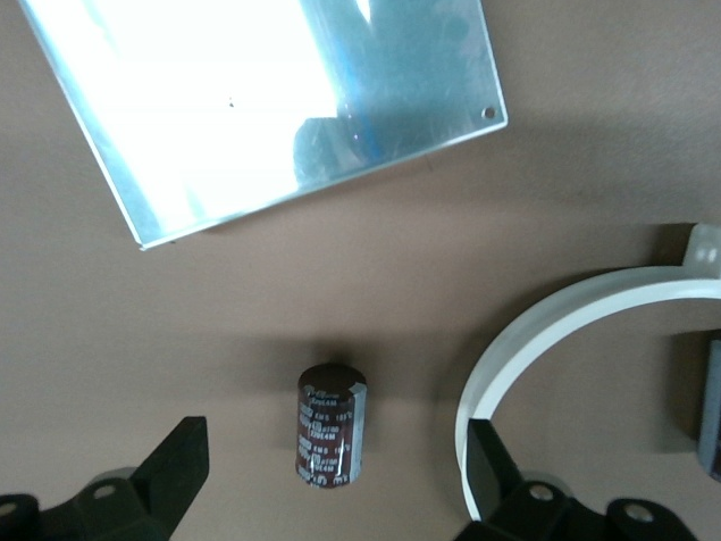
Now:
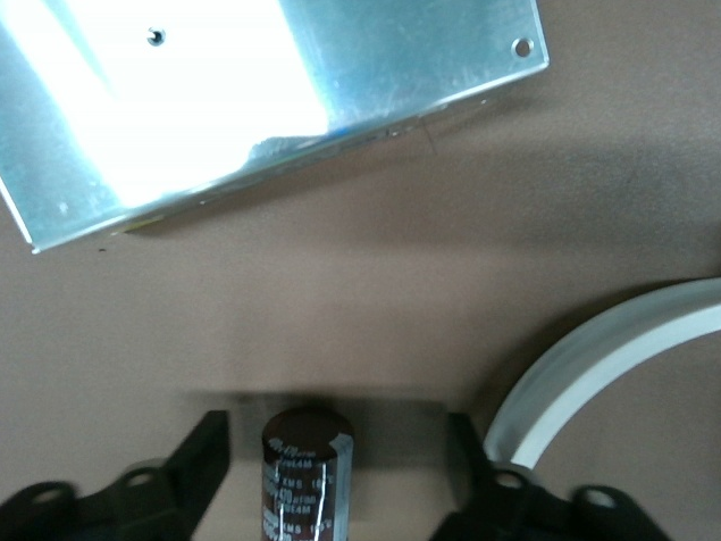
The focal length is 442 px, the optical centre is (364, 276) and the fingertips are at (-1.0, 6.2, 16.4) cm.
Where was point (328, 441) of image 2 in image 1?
[348, 387]
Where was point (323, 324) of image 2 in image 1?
[343, 300]
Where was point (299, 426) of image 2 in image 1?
[326, 377]
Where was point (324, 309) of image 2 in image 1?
[344, 289]
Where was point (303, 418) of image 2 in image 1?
[329, 371]
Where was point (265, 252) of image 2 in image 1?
[299, 245]
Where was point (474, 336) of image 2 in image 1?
[459, 309]
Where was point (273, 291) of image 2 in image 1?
[304, 274]
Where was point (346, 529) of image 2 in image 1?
[360, 450]
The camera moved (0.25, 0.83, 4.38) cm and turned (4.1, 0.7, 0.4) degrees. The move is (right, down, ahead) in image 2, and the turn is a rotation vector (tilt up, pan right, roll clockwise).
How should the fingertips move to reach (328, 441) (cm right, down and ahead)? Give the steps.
Same point in image 1: (348, 387)
Lens distortion: small
Without the rotation = (348, 387) rotated by (-4.1, -0.7, -0.4) degrees = (343, 421)
Disparity in y = 421 - 441 = -20 px
Pixels from centre = 421 - 276 = 145 px
Depth = (focal length * move down - pixels from centre * move ahead) / disparity = (442 * 0.83 - 145 * 4.38) / (-20) = (366.86 - 635.1) / (-20) = -268.24 / (-20) = 13.4 cm
Right of the camera = (x - centre x) * depth / focal length = (328 - 364) * 13.4 / 442 = -1.1 cm
Down from the camera = (y - centre y) * depth / focal length = (441 - 276) * 13.4 / 442 = 5.0 cm
Offset = (right, down, depth) - fingertips = (-1.1, 5.0, 13.4) - (-1.0, 6.2, 16.4) = (-0.1, -1.2, -3.0) cm
Between the fingers? maybe
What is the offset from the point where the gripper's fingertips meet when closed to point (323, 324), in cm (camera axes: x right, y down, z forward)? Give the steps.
Same point in image 1: (343, 300)
Lens distortion: small
Without the rotation = (343, 300) rotated by (-4.1, -0.7, -0.4) degrees = (338, 332)
Disparity in x = 338 - 323 = 15 px
Pixels from centre = 338 - 364 = -26 px
Depth = (focal length * move right - pixels from centre * move ahead) / disparity = (442 * 0.25 - (-26) * 4.38) / 15 = (110.5 - (-113.88)) / 15 = 224.38 / 15 = 15.0 cm
Right of the camera = (x - centre x) * depth / focal length = (323 - 364) * 15.0 / 442 = -1.4 cm
Down from the camera = (y - centre y) * depth / focal length = (324 - 276) * 15.0 / 442 = 1.6 cm
Offset = (right, down, depth) - fingertips = (-1.4, 1.6, 15.0) - (-1.0, 6.2, 16.4) = (-0.4, -4.6, -1.4) cm
Between the fingers? no
